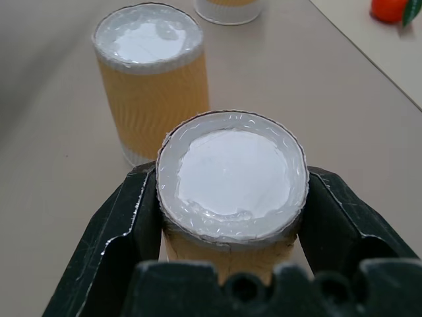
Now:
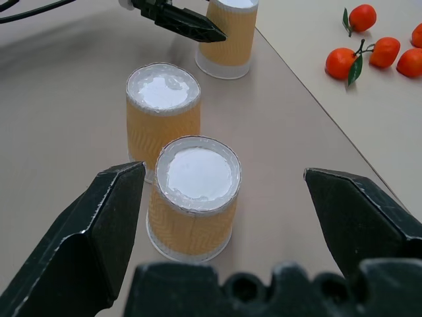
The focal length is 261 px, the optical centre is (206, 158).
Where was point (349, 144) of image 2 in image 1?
[407, 102]
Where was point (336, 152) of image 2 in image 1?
[390, 113]
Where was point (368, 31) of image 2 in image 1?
out of view
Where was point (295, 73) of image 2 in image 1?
[330, 22]
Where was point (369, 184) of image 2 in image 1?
on the gripper
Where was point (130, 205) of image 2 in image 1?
on the gripper
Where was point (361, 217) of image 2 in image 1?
on the gripper
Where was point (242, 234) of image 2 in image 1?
hidden
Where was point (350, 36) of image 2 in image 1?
out of view
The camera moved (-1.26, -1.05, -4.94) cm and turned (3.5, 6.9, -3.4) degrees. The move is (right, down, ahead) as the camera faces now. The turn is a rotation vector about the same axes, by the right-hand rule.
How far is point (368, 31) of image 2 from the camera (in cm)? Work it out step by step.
Match in image 1: out of view, so can't triangulate
Depth ~ 49.2 cm
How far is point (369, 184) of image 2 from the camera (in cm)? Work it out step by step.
Match in image 1: it moves with the camera, so can't triangulate
Depth ~ 7.2 cm
